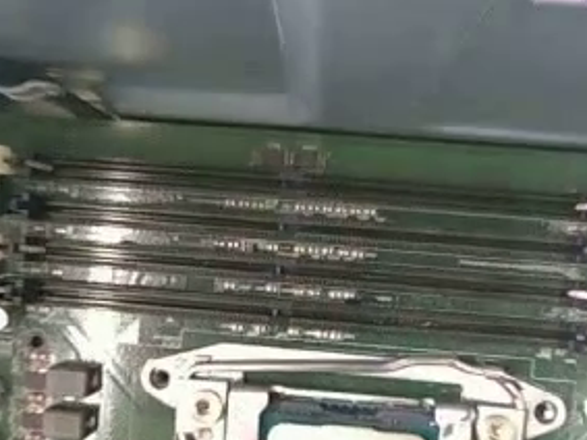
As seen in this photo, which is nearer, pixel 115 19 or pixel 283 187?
pixel 115 19

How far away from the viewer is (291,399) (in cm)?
19.8

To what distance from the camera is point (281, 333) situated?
0.664 ft

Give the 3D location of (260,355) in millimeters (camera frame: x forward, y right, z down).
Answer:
(202, -8, 34)

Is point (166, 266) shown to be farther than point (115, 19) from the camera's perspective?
Yes

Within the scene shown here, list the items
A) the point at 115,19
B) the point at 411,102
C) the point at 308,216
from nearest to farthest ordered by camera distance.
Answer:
the point at 115,19 < the point at 411,102 < the point at 308,216

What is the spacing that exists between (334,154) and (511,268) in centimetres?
5.1

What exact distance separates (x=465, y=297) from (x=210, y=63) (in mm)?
87

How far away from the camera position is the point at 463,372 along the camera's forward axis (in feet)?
0.652

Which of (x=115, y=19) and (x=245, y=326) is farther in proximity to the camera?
(x=245, y=326)

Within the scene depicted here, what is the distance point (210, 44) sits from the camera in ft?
0.473

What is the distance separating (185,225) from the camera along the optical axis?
20.4cm

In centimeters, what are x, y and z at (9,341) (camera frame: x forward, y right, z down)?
(20.6, -7.2, 3.1)

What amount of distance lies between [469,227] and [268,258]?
0.050 m

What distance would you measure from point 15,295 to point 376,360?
9.0 cm

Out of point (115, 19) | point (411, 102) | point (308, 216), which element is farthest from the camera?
point (308, 216)

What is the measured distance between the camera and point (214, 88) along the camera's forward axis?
0.580 feet

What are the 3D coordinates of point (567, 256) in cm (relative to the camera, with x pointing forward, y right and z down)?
(19.7, 6.6, 0.9)

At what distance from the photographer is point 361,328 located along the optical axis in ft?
0.659

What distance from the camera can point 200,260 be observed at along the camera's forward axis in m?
0.204

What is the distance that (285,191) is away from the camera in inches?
8.01

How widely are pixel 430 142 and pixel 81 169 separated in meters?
0.087

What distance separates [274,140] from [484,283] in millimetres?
62
